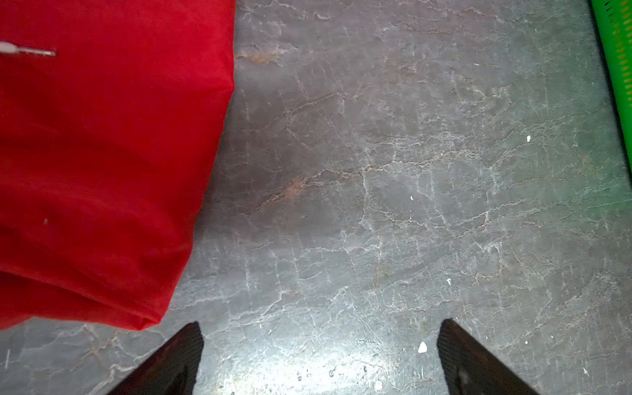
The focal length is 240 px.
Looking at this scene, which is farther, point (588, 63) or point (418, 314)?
point (588, 63)

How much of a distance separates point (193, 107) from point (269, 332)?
6.01 inches

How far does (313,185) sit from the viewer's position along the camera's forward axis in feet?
0.633

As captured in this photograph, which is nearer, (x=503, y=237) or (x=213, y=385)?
(x=213, y=385)

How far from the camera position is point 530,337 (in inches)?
9.58

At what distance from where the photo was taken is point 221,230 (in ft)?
0.564

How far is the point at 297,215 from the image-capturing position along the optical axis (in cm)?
18.8

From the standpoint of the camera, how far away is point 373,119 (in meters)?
0.213

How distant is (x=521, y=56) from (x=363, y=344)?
33.8 centimetres

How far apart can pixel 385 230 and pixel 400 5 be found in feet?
0.664

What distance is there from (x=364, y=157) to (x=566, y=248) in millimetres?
264

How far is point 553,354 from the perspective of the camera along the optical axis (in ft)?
0.820

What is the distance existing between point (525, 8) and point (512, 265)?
28.2cm

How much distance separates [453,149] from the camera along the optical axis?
0.235 metres

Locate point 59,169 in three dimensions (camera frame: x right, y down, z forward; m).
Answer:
(-0.121, -0.012, 0.116)

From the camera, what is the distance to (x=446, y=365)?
0.292ft

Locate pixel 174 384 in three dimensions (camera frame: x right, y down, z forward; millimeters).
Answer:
(-47, 58, 81)

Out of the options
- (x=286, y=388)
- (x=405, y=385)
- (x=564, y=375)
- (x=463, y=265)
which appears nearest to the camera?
(x=286, y=388)

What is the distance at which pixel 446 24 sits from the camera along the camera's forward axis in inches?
9.68

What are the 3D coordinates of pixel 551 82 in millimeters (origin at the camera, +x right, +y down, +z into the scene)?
(283, -129, 285)

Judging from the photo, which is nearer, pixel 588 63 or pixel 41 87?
pixel 41 87

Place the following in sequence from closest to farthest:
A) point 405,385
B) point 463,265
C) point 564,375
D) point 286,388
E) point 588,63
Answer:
point 286,388 → point 405,385 → point 463,265 → point 564,375 → point 588,63

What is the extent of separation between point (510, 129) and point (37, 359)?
41.9cm
